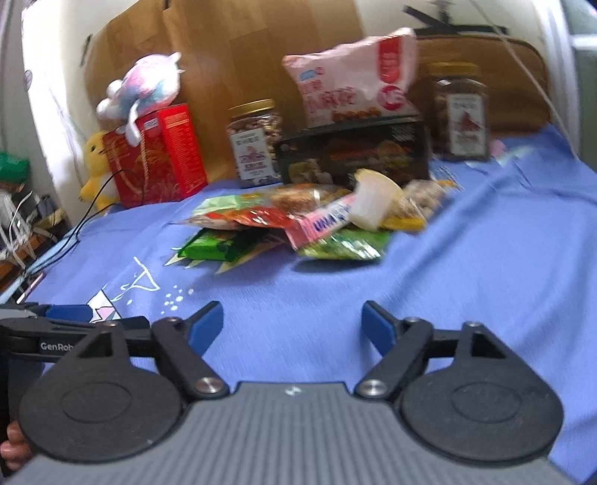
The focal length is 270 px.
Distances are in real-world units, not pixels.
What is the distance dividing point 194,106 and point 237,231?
0.438 m

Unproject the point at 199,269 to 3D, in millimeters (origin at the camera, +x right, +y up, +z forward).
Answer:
(-91, -30, 266)

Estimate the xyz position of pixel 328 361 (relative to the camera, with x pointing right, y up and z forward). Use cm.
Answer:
(2.1, -6.8, 14.4)

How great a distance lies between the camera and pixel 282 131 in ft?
1.735

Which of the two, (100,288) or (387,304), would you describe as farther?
(100,288)

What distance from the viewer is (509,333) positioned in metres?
0.117

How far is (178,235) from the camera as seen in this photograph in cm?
35.1

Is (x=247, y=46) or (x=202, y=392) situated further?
(x=247, y=46)

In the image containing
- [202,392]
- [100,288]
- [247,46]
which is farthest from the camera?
[247,46]

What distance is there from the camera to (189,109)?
1.842ft

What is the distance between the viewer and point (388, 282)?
0.178 meters

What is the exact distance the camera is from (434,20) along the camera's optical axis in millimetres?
342

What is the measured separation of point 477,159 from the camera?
358 mm

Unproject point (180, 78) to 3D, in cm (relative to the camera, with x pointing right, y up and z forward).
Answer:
(-25.5, 36.9, 52.5)

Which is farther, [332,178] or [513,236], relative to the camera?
[332,178]

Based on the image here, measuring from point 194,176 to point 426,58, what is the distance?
1.701ft

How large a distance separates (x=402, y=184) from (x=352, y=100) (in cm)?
18.5

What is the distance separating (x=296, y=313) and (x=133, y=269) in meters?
0.216

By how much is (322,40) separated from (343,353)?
51.9 cm

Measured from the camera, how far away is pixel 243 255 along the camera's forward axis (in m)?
0.270

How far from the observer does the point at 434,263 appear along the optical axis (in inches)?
7.27

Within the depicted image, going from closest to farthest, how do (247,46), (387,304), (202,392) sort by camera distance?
1. (202,392)
2. (387,304)
3. (247,46)

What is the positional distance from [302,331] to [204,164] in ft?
1.804
